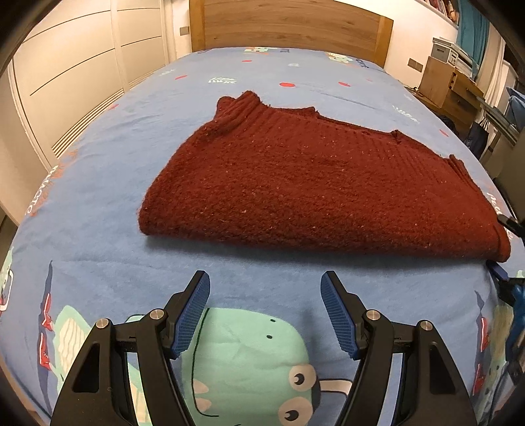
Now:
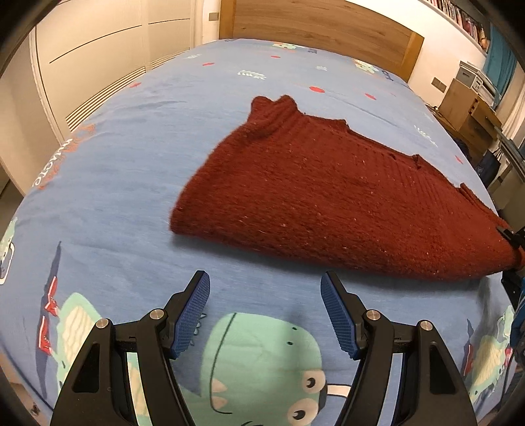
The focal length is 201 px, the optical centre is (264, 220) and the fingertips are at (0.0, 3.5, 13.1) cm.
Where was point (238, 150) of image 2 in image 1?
[200, 147]
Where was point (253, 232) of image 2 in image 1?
[215, 223]
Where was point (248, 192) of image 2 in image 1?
[208, 185]
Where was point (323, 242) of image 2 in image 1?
[288, 223]
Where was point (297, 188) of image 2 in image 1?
[259, 174]
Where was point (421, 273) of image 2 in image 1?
[410, 246]
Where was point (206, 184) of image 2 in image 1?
[169, 183]
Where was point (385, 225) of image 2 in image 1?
[360, 199]
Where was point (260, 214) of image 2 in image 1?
[220, 203]
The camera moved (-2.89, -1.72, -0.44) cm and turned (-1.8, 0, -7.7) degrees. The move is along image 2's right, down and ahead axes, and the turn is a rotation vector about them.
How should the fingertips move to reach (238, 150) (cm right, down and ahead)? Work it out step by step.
Match in image 1: (200, 147)
Lens distortion: too large to triangulate
Depth ≈ 19.1 cm
Right of the camera ≈ -2.6 cm
Down from the camera ≈ -7.0 cm
From the fingertips = (right, down, depth) − fingertips = (-2.6, -7.0, 19.1) − (0.0, 3.5, 13.1) = (-2.6, -10.5, 6.0) cm
If I closed now, would that point be between the fingertips? no
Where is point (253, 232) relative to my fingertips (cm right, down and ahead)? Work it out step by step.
Match in image 1: (215, 223)
Lens distortion: small
With the camera's turn undone = (215, 223) rotated by (1.8, 0, 7.7) degrees = (215, 210)
Shift in x = 215 − 253 = -38 px
Pixels from centre = 215 − 264 = -49 px
Depth = (focal length × move right − pixels from centre × move ahead) ÷ shift = (201 × (-2.89) − (-49) × (-0.44)) ÷ (-38) = (-580.89 − 21.56) ÷ (-38) = -602.45 ÷ (-38) = 15.9 cm
Right of the camera = (x − centre x) × depth ÷ focal length = (253 − 264) × 15.9 ÷ 201 = -0.9 cm
Down from the camera = (y − centre y) × depth ÷ focal length = (232 − 220) × 15.9 ÷ 201 = 0.9 cm
From the fingertips = (right, down, depth) − fingertips = (-0.9, 0.9, 15.9) − (0.0, 3.5, 13.1) = (-0.9, -2.6, 2.8) cm
If I closed now, would that point be between the fingertips? no
